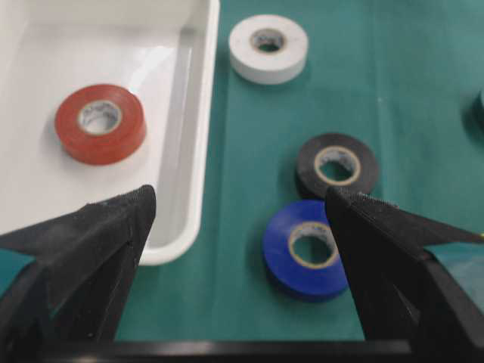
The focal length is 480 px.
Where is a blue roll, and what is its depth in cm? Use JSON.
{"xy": [308, 281], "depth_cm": 33.8}
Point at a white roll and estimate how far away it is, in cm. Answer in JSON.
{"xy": [268, 44], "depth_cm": 48.8}
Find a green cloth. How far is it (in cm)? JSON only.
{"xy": [392, 77], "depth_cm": 46.8}
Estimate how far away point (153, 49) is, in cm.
48.1
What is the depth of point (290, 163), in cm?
41.4
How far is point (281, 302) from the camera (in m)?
0.351
